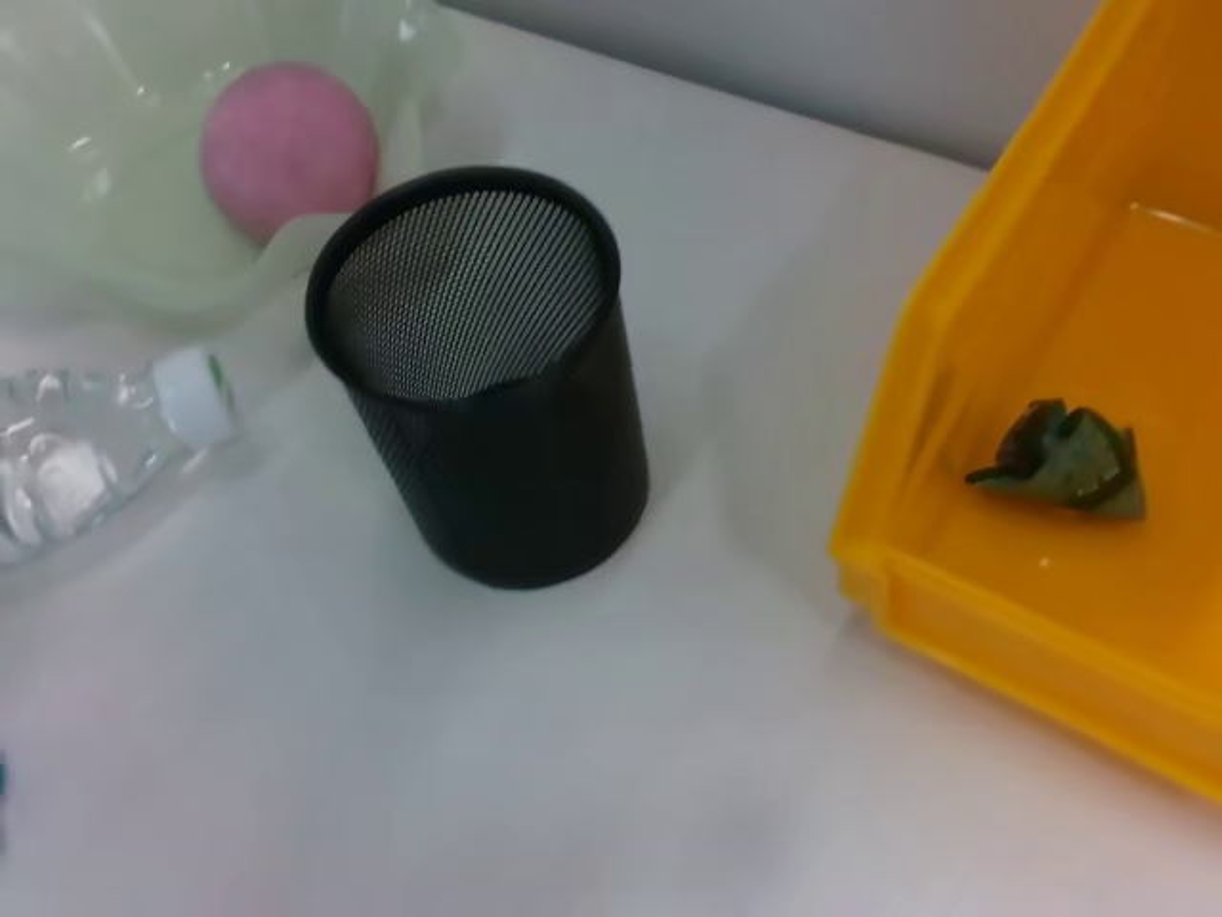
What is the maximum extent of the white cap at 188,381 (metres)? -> 0.032
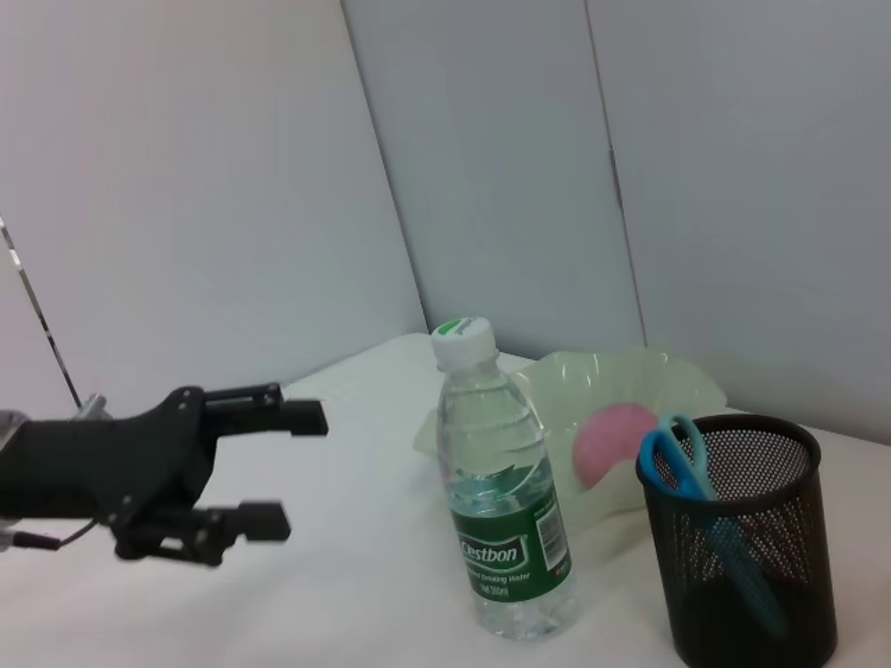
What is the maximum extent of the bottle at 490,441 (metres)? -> 0.181
